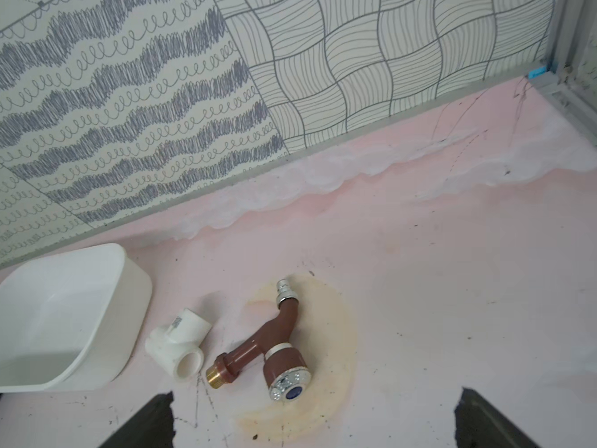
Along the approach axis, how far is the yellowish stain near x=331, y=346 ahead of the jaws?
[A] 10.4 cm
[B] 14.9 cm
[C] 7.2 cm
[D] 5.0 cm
B
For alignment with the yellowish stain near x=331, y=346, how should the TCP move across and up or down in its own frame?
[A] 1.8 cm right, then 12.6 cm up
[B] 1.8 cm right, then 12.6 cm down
B
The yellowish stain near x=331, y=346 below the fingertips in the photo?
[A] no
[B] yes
A
